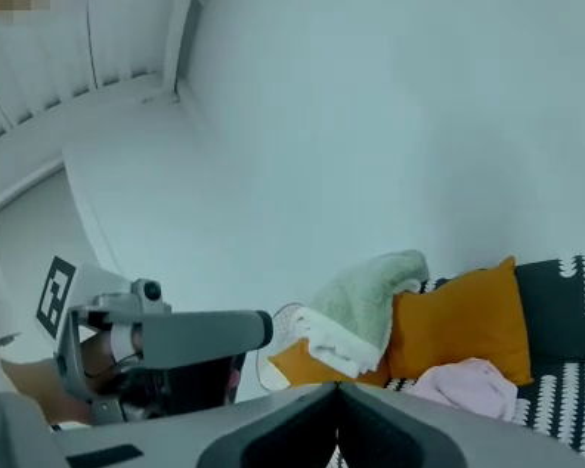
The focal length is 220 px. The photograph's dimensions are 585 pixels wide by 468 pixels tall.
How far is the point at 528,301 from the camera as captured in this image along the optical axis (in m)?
0.388

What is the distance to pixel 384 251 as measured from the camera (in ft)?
2.929

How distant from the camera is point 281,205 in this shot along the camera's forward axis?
1.360 metres

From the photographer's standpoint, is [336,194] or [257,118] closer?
[336,194]

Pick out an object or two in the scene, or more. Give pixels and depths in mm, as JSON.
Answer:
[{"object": "cloth", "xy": [467, 390], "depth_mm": 352}]

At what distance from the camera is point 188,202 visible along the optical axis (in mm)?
1573

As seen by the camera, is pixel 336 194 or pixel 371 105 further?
pixel 336 194

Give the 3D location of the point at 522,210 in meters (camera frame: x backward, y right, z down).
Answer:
(-0.428, 0.625, -0.095)

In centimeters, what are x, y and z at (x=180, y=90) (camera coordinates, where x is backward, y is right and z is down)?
(-173.9, -97.0, -122.2)

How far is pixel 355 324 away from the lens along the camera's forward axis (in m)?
0.606

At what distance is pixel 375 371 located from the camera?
67.4cm

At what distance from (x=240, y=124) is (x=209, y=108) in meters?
0.464

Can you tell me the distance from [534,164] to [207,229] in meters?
1.697

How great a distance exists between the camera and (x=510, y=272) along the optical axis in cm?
41.3

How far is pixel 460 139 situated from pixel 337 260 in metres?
0.798

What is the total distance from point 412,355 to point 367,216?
0.572 metres

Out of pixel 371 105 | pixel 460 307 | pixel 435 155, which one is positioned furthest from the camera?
pixel 371 105

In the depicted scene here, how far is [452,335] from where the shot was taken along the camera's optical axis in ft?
1.606
